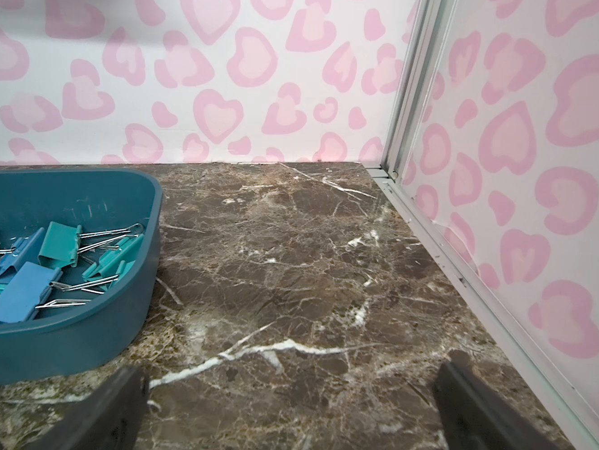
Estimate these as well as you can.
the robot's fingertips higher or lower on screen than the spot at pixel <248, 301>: lower
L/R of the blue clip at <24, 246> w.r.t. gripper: left
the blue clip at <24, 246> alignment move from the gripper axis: left by 0.229 metres, down by 0.057 metres
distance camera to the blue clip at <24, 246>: 0.263 metres
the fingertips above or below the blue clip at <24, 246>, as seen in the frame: below
